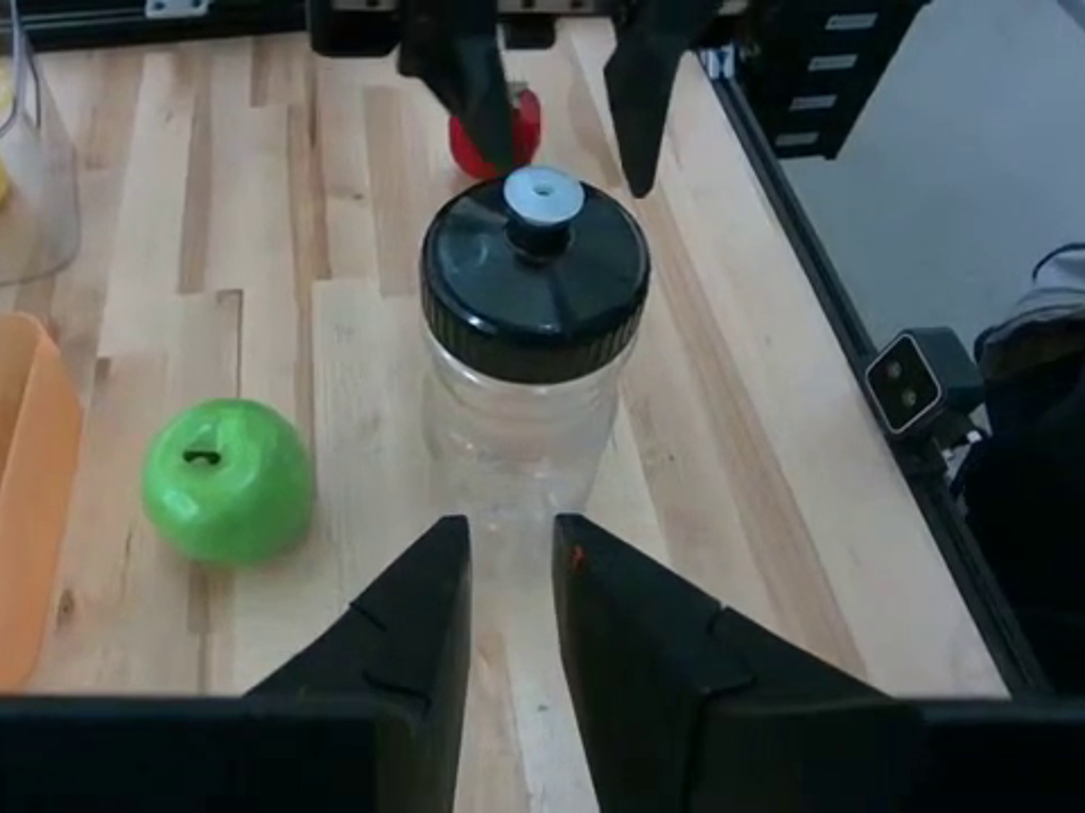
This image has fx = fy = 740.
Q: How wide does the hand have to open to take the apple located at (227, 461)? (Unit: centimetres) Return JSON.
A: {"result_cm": 7.6}
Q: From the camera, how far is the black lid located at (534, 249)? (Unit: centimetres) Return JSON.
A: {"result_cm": 19.7}
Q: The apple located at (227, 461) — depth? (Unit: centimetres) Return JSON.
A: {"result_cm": 33.1}
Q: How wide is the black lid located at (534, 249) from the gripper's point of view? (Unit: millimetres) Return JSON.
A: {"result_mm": 63}
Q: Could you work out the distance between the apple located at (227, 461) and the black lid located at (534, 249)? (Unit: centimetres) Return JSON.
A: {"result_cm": 19.3}
